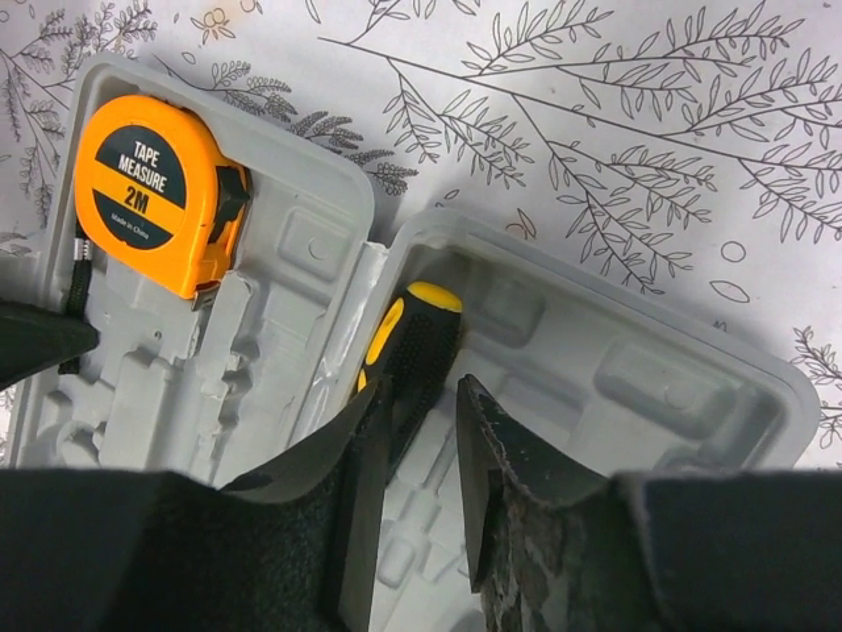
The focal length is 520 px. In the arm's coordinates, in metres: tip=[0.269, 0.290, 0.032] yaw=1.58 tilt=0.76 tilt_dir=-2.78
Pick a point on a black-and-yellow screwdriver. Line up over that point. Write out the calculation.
Black-and-yellow screwdriver: at (413, 345)
Going straight down, the gripper lands at: (424, 385)
Offset right in the image ~ -0.003 m
Offset up in the image ~ 0.012 m
Image right, in the arm's axes = (cos(yaw), sin(yaw)) = (cos(1.58), sin(1.58)) = (-0.009, 1.000)
Image up, in the arm's axes = (-sin(yaw), cos(yaw)) = (-1.000, -0.009)
Move = offset right * image right + offset up * image up = -0.003 * (-0.009, 1.000) + 0.012 * (-1.000, -0.009) = (-0.012, -0.003) m
New position = tip + move = (0.269, 0.290) + (-0.012, -0.003) = (0.257, 0.287) m
Distance to move = sqrt((-0.012)**2 + (-0.003)**2) = 0.012 m
Lined up already (within 0.02 m)? 0.012 < 0.02, so yes
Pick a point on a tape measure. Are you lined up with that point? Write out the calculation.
Tape measure: at (162, 198)
Going straight down, the gripper lands at: (424, 385)
Offset right in the image ~ -0.090 m
Offset up in the image ~ 0.056 m
Image right, in the arm's axes = (cos(yaw), sin(yaw)) = (cos(1.58), sin(1.58)) = (-0.009, 1.000)
Image up, in the arm's axes = (-sin(yaw), cos(yaw)) = (-1.000, -0.009)
Move = offset right * image right + offset up * image up = -0.090 * (-0.009, 1.000) + 0.056 * (-1.000, -0.009) = (-0.055, -0.091) m
New position = tip + move = (0.269, 0.290) + (-0.055, -0.091) = (0.214, 0.199) m
Distance to move = sqrt((-0.055)**2 + (-0.091)**2) = 0.106 m
Lined up (within 0.02 m)? 0.106 >= 0.02, so no
